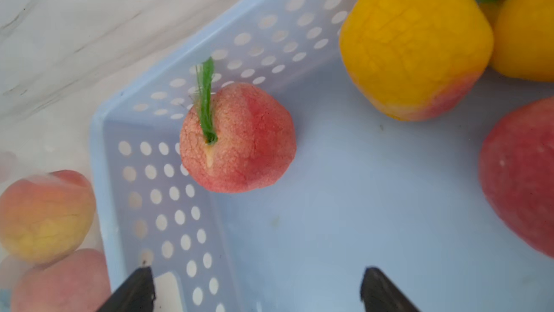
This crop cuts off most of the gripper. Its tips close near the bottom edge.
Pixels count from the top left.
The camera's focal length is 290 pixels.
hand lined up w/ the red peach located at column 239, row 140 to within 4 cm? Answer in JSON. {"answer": true}
